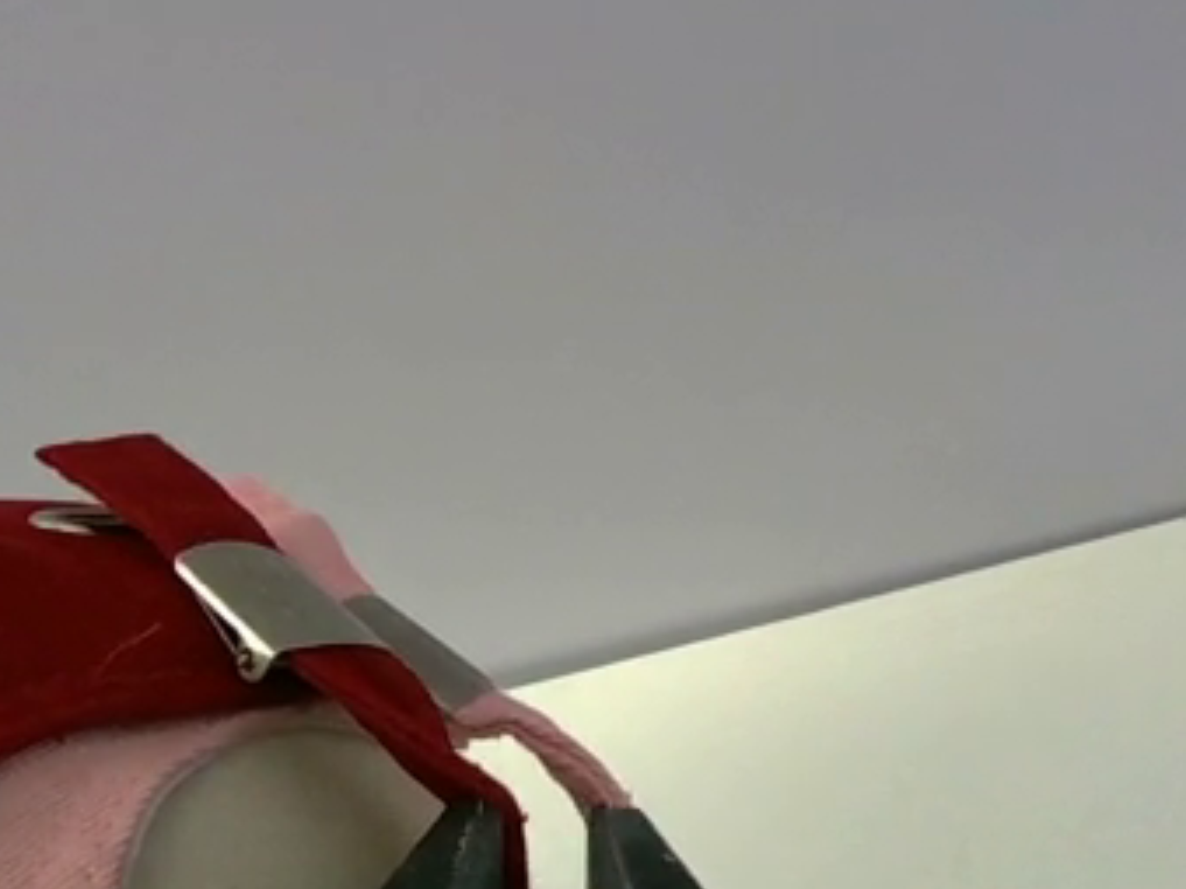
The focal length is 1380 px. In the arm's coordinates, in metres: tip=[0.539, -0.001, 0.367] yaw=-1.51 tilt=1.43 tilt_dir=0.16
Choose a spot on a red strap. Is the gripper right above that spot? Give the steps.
Red strap: at (155, 491)
Spot straight below the gripper: (521, 809)
Error right in the picture ≈ -0.035 m
Error up in the picture ≈ 0.039 m
Picture right, in the arm's axes = (cos(yaw), sin(yaw)) = (cos(-1.51), sin(-1.51)) = (0.061, -0.998)
Picture up, in the arm's axes = (-sin(yaw), cos(yaw)) = (0.998, 0.061)
Move = error right × picture right + error up × picture up = -0.035 × (0.061, -0.998) + 0.039 × (0.998, 0.061) = (0.037, 0.037) m
New position = tip + move = (0.539, -0.001) + (0.037, 0.037) = (0.576, 0.036) m
Length of the move = √(0.037² + 0.037²) = 0.052 m
Lined up (within 0.02 m)? 0.052 ≥ 0.02, so no
